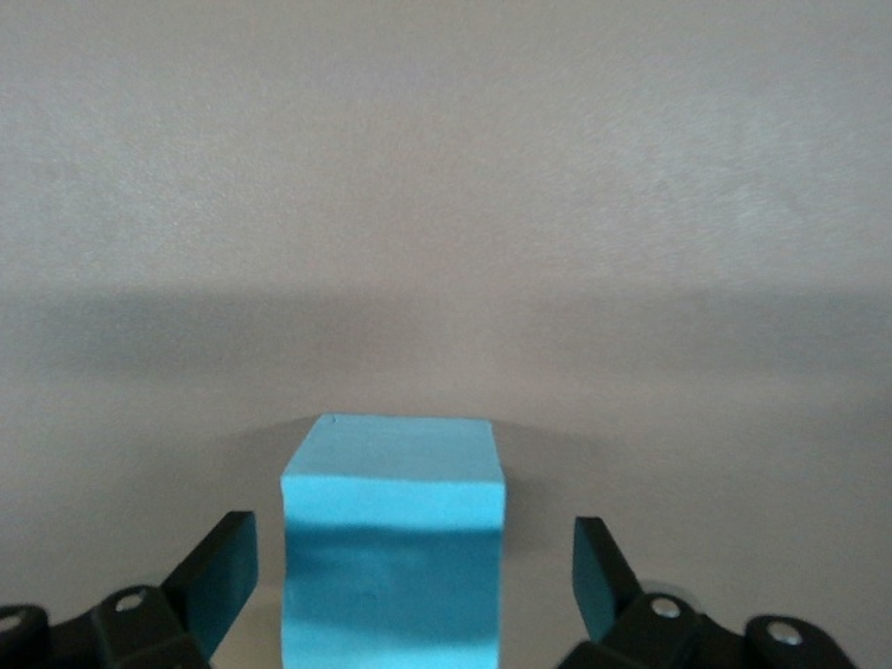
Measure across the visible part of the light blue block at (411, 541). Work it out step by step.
Real span ≈ 5.4 cm
Endpoints: (286, 541), (501, 541)
Span in the image = 501 − 286 = 215 px
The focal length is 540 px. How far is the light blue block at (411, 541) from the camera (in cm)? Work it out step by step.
Depth = focal length × real span / span in the image = 540 × 5.4 / 215 = 13.6 cm
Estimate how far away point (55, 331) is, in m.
0.191
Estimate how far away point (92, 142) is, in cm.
18.1
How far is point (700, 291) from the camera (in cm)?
18.8
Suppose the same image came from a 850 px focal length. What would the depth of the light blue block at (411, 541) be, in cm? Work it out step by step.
Depth = focal length × real span / span in the image = 850 × 5.4 / 215 = 21.3 cm
